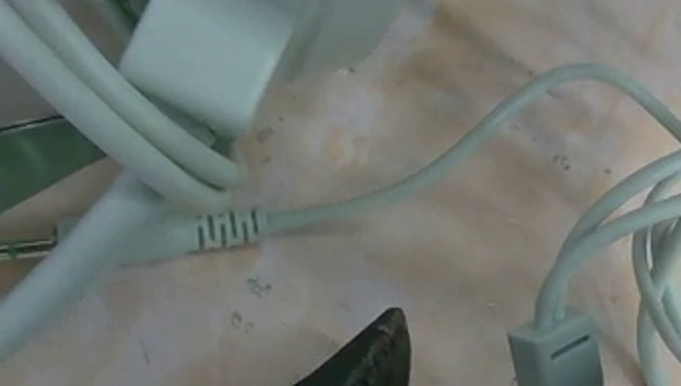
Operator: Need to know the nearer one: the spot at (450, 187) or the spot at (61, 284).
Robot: The spot at (61, 284).
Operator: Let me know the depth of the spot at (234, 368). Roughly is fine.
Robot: 166 mm.
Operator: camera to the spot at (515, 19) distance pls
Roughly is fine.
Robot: 184 mm.
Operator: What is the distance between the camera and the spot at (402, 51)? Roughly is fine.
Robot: 178 mm.
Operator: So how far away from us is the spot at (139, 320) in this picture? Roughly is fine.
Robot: 164 mm.
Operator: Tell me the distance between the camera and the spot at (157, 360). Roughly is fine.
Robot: 164 mm.
